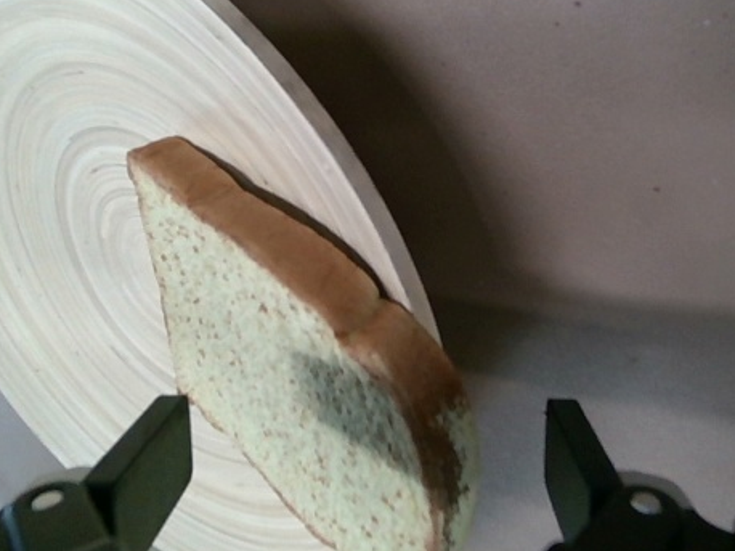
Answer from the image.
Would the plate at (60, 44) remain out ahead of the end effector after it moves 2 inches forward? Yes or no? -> Yes.
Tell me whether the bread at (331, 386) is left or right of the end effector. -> Left.
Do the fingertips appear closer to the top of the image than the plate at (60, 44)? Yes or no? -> No.
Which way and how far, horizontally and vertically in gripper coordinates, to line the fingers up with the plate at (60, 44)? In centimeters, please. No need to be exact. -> 11 centimeters left and 10 centimeters up.
